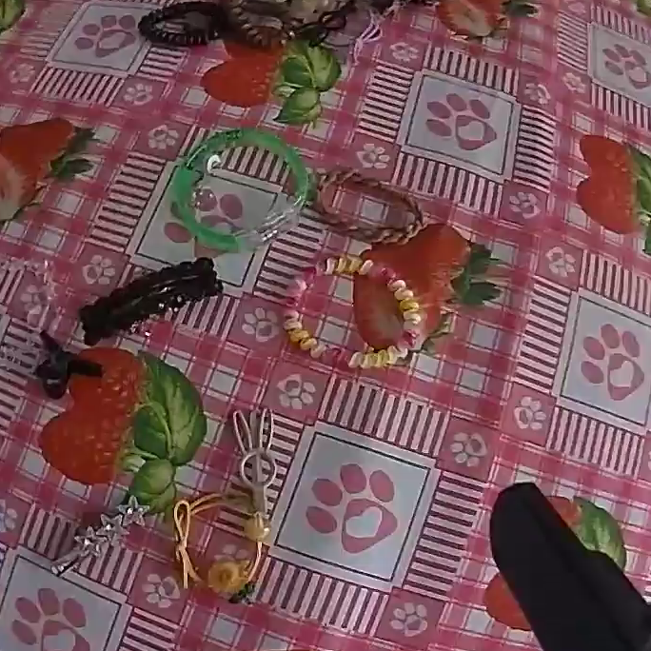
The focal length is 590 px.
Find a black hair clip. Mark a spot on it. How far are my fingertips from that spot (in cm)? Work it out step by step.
Where the fingertips would meet: at (247, 485), depth ≈ 12.9 cm
Black hair clip: at (163, 290), depth ≈ 31.7 cm
Ahead = object depth - fingertip depth = 31.7 - 12.9 = 18.8 cm
Right of the fingertips ≈ -4.4 cm
Down from the fingertips ≈ -5.5 cm
Distance = √(ahead² + right² + down²) = √(18.8² + (-4.4)² + (-5.5)²) = 20.1 cm
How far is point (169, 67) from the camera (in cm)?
37.2
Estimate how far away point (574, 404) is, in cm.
29.1
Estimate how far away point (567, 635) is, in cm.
7.4
